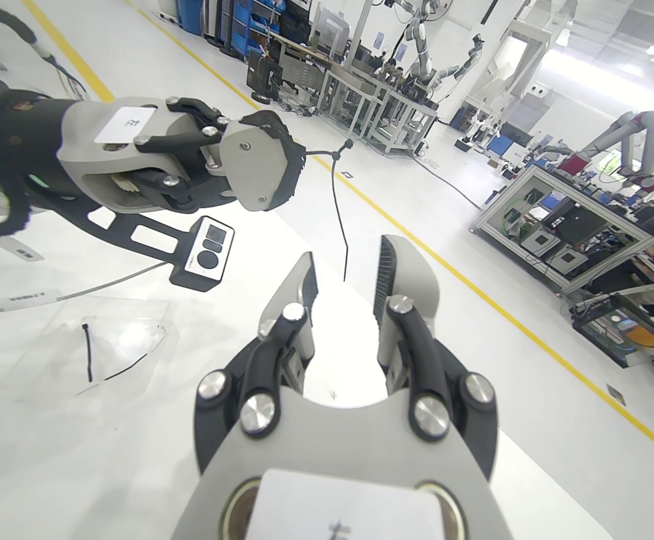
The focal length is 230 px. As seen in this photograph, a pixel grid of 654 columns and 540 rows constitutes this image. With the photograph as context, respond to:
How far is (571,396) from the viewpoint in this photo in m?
1.54

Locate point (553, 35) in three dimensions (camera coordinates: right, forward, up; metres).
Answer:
(3.970, 4.332, 4.160)

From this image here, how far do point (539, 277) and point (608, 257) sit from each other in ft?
1.93

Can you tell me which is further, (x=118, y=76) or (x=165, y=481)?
(x=118, y=76)

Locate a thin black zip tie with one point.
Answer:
(333, 190)

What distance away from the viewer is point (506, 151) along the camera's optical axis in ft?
17.33

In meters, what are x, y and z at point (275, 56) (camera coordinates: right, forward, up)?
(-1.019, 3.262, 2.810)

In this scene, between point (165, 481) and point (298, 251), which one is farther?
point (298, 251)

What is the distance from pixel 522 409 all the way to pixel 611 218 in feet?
7.04

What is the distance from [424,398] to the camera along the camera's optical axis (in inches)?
2.31

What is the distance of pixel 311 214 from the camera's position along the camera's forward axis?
178.6 centimetres

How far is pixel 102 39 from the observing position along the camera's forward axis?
94.38 inches

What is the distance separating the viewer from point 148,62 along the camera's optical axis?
2.49 m

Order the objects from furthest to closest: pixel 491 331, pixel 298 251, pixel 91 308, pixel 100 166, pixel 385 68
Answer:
1. pixel 385 68
2. pixel 491 331
3. pixel 298 251
4. pixel 91 308
5. pixel 100 166

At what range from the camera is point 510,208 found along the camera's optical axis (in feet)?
8.61

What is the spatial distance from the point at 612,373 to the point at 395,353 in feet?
10.06

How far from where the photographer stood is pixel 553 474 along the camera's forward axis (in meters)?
1.11

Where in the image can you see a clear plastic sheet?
[122,317]

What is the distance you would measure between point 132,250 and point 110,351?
0.551 feet
